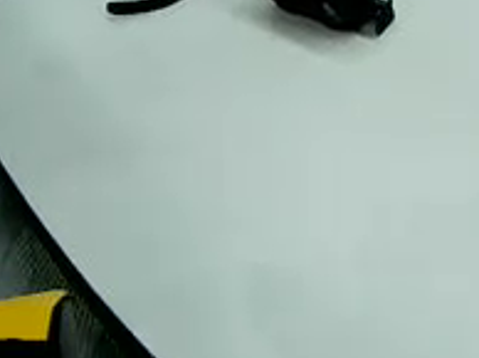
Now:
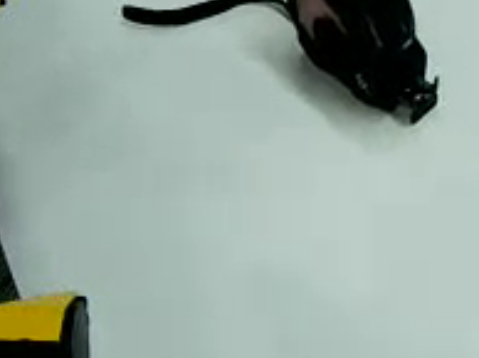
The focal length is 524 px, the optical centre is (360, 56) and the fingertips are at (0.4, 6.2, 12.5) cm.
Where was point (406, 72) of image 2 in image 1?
out of view
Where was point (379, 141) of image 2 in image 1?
[351, 55]
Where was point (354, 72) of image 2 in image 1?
[321, 3]
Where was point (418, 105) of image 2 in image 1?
[379, 19]
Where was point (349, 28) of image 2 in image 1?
out of view
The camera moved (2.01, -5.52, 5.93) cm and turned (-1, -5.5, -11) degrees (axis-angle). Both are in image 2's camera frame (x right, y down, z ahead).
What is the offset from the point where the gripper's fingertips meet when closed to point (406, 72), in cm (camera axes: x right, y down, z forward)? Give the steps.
Match in image 1: out of view, so can't triangulate
Depth by eye: about 31.2 cm
Right of the camera = (x - centre x) * depth / focal length = (406 - 360) * 31.2 / 524 = 2.7 cm
Down from the camera = (y - centre y) * depth / focal length = (72 - 56) * 31.2 / 524 = 1.0 cm
Offset = (right, down, depth) - fingertips = (2.7, 1.0, 31.2) - (0.4, 6.2, 12.5) = (2.3, -5.2, 18.7) cm
Between the fingers? no
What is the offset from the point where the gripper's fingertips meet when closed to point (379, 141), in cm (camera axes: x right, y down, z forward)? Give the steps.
Match in image 1: (351, 55)
Lens distortion: small
Corrected for the turn = (351, 55) rotated by (1, 5.5, 11) degrees = (402, 49)
Parallax in y = 49 - 141 = -92 px
Pixels from centre = 49 - 56 = -7 px
Depth = (focal length * move down - pixels from centre * move ahead) / parallax = (524 * (-5.52) - (-7) * 5.93) / (-92) = (-2892.48 - (-41.51)) / (-92) = -2850.97 / (-92) = 31.0 cm
Right of the camera = (x - centre x) * depth / focal length = (379 - 360) * 31.0 / 524 = 1.1 cm
Down from the camera = (y - centre y) * depth / focal length = (141 - 56) * 31.0 / 524 = 5.0 cm
Offset = (right, down, depth) - fingertips = (1.1, 5.0, 31.0) - (0.4, 6.2, 12.5) = (0.7, -1.2, 18.5) cm
Between the fingers? no
